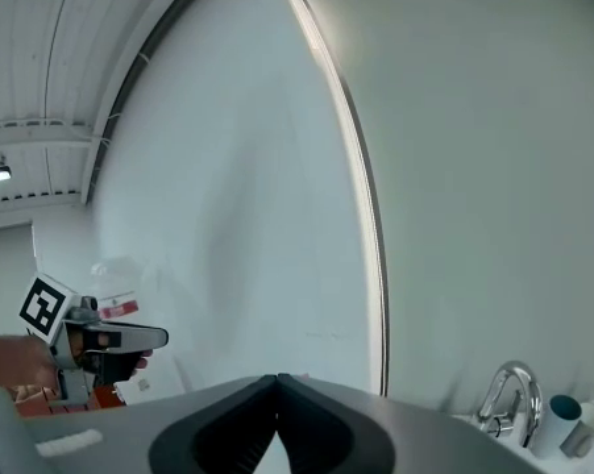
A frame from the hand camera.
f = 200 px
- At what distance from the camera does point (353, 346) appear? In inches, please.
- Around 15.9 in.
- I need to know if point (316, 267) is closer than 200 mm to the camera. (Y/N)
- N.
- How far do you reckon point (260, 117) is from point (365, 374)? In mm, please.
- Around 699 mm.
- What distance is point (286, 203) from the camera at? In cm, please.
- Around 47.6 cm.
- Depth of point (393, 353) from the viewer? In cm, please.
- Around 42.5 cm.
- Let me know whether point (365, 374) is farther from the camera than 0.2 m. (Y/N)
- Y.
